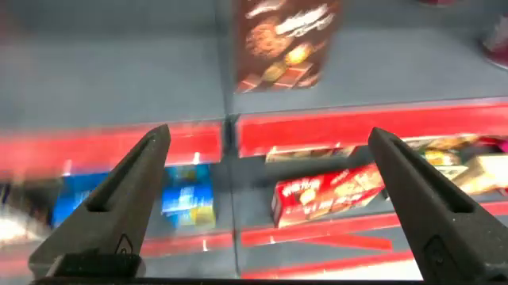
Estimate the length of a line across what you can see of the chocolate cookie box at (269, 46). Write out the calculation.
Actual size ~ 9.0 cm
Endpoints: (235, 46), (329, 46)
Size in the image = 329 - 235 = 94 px
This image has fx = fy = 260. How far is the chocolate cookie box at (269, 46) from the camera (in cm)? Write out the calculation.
Distance from the camera = focal length * actual size / size in the image = 260 * 9.0 / 94 = 24.9 cm
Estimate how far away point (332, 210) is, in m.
0.586
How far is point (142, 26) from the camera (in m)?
0.349
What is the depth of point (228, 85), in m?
0.295
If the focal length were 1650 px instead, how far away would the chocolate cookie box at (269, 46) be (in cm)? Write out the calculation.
Distance from the camera = focal length * actual size / size in the image = 1650 * 9.0 / 94 = 158.0 cm
